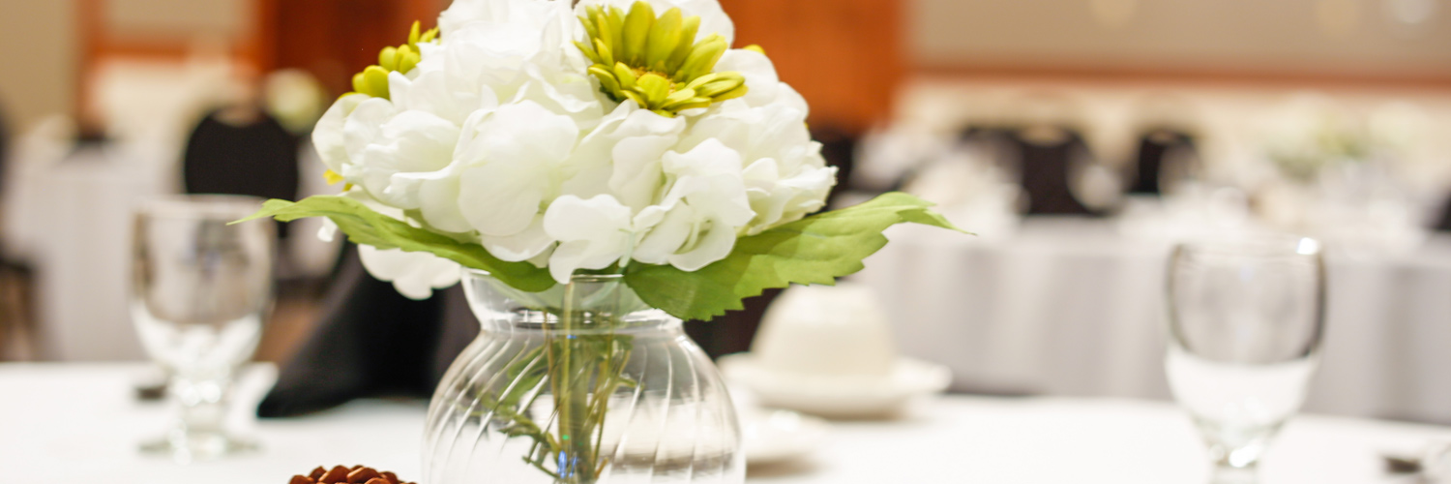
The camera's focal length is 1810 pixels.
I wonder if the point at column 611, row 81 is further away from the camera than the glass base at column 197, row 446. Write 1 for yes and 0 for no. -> 0
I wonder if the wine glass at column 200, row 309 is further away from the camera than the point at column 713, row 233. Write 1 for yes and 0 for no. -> 1
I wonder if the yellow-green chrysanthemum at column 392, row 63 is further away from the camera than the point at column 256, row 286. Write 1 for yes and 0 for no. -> 0
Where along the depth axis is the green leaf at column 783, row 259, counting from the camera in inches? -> 33 in
